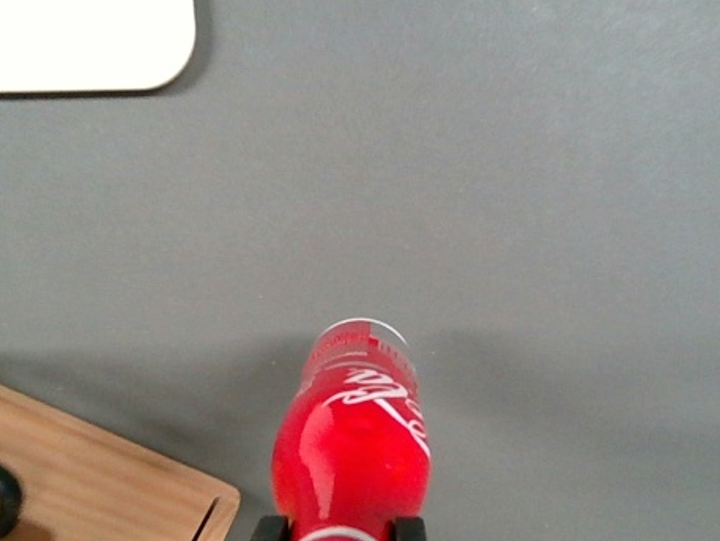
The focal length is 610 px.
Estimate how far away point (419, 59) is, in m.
0.356
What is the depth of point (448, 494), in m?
0.433
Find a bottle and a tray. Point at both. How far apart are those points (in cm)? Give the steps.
Bottle: at (355, 437), depth ≈ 17.6 cm
Tray: at (32, 33), depth ≈ 34.9 cm
Offset across the image ≈ 28.3 cm
Depth offset = 34.9 − 17.6 = 17.3 cm
Distance = √(offset across the image² + depth offset²) = √(28.3² + 17.3²) = 33.2 cm
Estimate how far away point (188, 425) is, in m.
0.418
